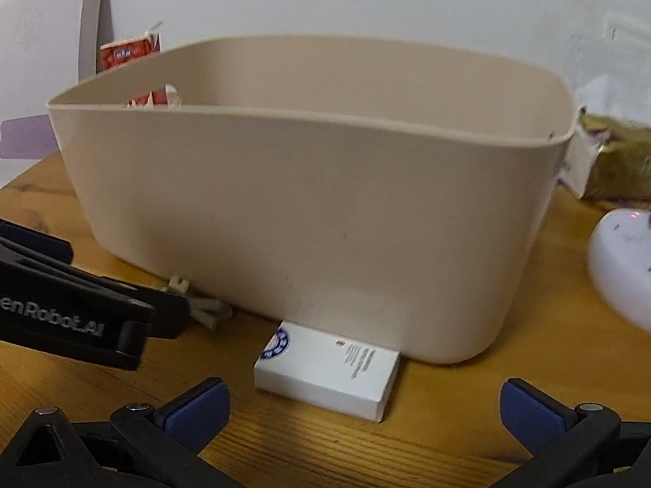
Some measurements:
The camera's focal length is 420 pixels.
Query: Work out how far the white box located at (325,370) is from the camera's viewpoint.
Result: ~18.1 centimetres
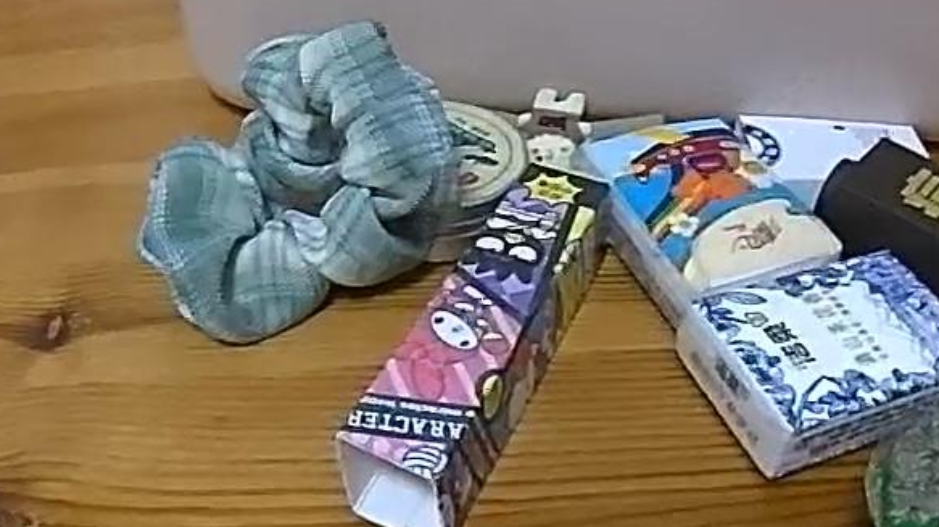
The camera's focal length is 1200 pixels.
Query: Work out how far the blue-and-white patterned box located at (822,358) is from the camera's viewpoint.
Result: ~26.8 centimetres
